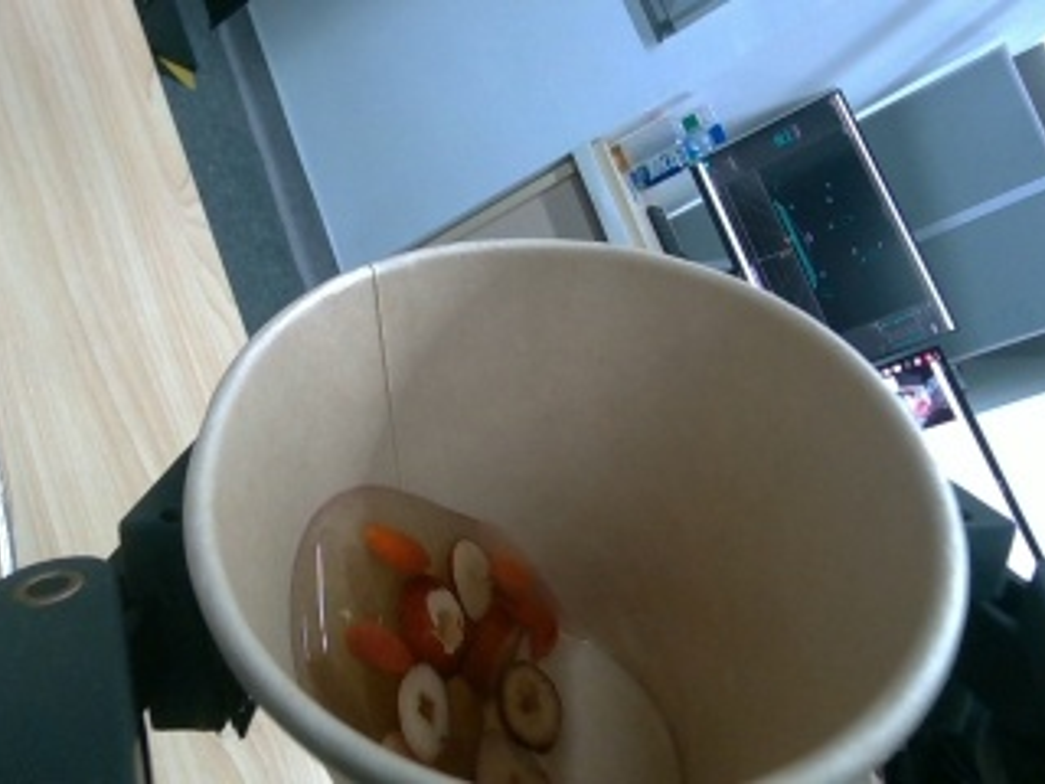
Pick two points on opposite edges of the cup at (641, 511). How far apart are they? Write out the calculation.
Real size ≈ 7.4 cm
Edges: (184, 511), (955, 511)
Size in the image = 955 − 184 = 771 px
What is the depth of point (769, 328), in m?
0.090
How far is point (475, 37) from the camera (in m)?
1.510
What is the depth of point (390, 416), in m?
0.108
